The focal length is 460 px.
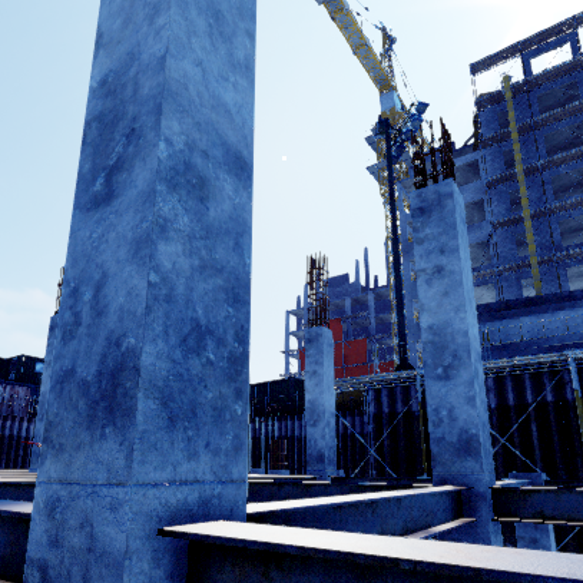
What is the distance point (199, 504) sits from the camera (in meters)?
1.64

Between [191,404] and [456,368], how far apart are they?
4.86 m

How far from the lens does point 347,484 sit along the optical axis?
6417 mm

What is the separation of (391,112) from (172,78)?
68.7m

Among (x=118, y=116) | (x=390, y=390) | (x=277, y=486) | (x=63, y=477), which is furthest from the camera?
(x=390, y=390)

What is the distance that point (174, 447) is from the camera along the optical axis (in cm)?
160

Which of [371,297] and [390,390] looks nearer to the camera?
[390,390]

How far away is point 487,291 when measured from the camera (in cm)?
4202

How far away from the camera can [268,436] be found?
27.9 meters

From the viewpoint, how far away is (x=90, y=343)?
70.3 inches

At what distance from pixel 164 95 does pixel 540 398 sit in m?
14.6

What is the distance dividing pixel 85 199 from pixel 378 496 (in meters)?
2.81

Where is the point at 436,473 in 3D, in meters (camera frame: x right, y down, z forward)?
(1.80, 2.29, 5.56)

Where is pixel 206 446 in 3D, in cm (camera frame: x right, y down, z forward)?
(-34, 62, 174)

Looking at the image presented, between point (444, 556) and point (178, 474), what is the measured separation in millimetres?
953

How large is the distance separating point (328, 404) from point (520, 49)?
42.3 metres

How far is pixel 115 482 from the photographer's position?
1.47 m

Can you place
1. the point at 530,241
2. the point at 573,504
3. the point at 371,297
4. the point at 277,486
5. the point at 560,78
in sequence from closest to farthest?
the point at 573,504 < the point at 277,486 < the point at 530,241 < the point at 560,78 < the point at 371,297

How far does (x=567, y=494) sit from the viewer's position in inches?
197

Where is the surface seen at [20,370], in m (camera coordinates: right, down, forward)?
(-20.75, 6.13, 33.79)

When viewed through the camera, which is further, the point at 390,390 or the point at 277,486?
the point at 390,390

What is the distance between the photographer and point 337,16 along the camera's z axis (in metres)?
57.1

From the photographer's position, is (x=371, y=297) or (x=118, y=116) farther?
(x=371, y=297)
